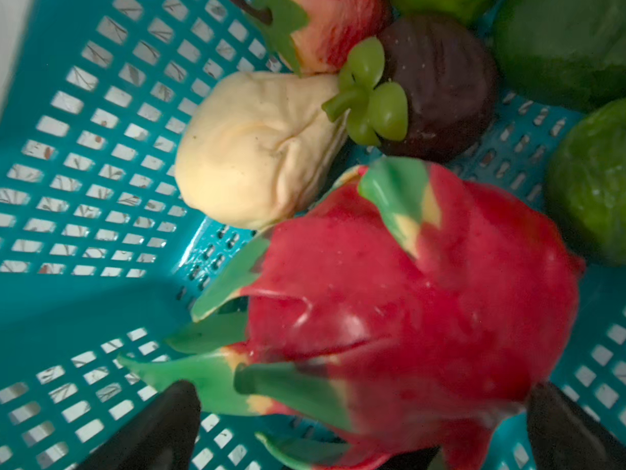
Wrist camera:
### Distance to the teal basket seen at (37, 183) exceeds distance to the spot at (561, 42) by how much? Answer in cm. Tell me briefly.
Something like 5.9 centimeters.

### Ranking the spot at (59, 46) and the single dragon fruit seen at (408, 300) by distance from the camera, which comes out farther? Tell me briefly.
The spot at (59, 46), I'd say.

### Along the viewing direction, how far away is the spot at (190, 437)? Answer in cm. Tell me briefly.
Roughly 10.4 centimeters from the viewpoint.

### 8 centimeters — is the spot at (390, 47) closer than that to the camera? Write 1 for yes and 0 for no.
0

